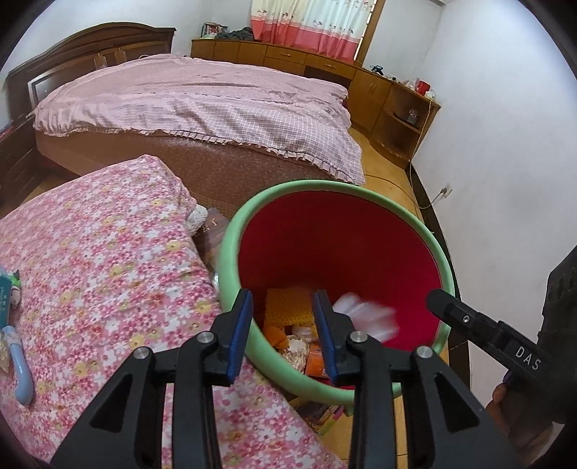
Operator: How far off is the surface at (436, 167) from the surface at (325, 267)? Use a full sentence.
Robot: The real-world distance between the surface at (325, 267) and the surface at (436, 167) is approximately 163.0 centimetres.
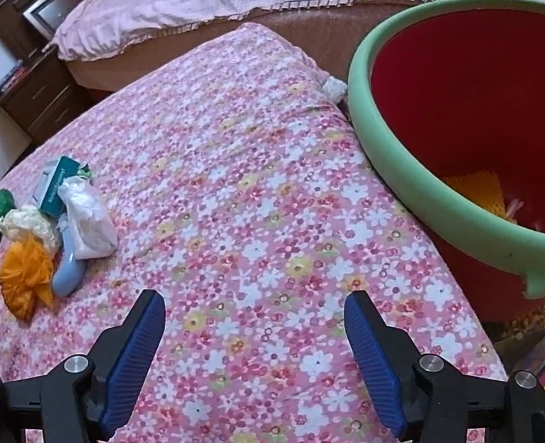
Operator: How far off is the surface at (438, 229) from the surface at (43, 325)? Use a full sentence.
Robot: The real-world distance between the surface at (43, 325) and the surface at (438, 229) is approximately 26.2 centimetres.
